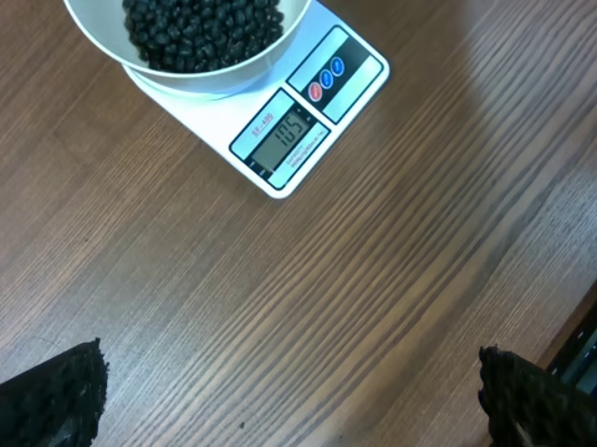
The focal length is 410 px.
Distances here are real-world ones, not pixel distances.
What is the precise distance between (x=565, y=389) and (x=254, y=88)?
11.87 inches

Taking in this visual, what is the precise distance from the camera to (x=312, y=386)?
33.0 centimetres

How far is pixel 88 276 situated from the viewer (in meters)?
0.33

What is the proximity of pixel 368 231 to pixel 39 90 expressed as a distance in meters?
0.31

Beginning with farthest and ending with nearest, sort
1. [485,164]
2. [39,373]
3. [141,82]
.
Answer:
1. [485,164]
2. [141,82]
3. [39,373]

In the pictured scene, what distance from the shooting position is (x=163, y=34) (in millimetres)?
299

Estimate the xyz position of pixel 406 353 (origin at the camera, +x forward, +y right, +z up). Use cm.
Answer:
(33.4, 9.0, -10.8)

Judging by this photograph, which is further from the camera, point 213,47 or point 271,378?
point 271,378

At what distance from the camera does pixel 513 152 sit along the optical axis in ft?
1.15

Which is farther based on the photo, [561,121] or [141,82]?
[561,121]

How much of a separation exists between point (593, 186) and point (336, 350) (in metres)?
0.27

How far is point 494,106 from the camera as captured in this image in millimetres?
354

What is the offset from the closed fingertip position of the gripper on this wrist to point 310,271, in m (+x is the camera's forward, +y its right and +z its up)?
(0.243, 0.010, -0.006)

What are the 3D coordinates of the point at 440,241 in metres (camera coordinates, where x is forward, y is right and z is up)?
(0.342, 0.122, -0.015)

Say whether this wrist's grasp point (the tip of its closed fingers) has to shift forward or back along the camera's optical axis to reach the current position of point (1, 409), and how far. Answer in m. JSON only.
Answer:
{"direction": "back", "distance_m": 0.031}

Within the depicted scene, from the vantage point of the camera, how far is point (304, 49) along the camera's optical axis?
0.33m

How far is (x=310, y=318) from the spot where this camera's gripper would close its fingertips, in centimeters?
24.4

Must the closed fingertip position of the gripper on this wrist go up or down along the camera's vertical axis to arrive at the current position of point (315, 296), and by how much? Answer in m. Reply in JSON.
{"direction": "down", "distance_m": 0.027}

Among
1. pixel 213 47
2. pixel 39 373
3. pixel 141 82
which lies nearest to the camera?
pixel 39 373

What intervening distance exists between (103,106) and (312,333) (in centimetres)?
26.3

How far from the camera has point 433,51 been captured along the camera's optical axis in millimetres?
357

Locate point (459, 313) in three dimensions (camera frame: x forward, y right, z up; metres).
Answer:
(0.337, 0.136, -0.076)

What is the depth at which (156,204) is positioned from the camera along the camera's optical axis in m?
0.34

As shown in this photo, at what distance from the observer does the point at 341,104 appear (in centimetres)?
33.4

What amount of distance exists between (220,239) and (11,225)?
17.5cm

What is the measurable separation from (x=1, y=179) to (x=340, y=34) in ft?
1.01
